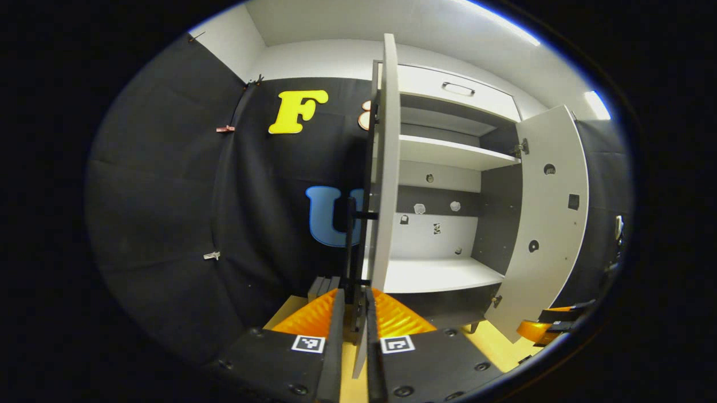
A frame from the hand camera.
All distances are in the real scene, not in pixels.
The distance separating point (228,106) and point (220,161) is roughly 34.3 cm.
Along the camera's viewing axis, point (478,133) is 57.4 cm out.
Point (220,161) lies at roughly 67.5 cm from the camera.
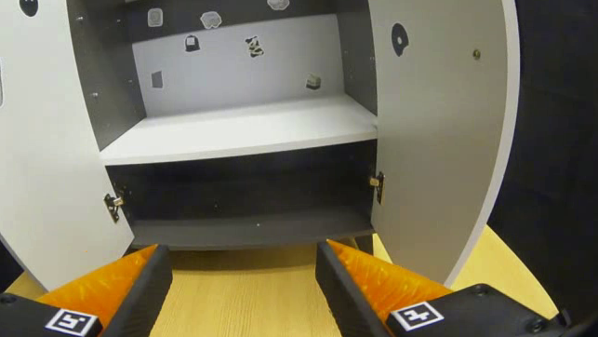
The distance separating point (5,85) and point (98,196) is roughly 28.2 cm.
Along the camera's viewing axis, point (350,168) is 73.6 cm out.
Point (411,240) lies at roughly 37.1 cm from the camera.
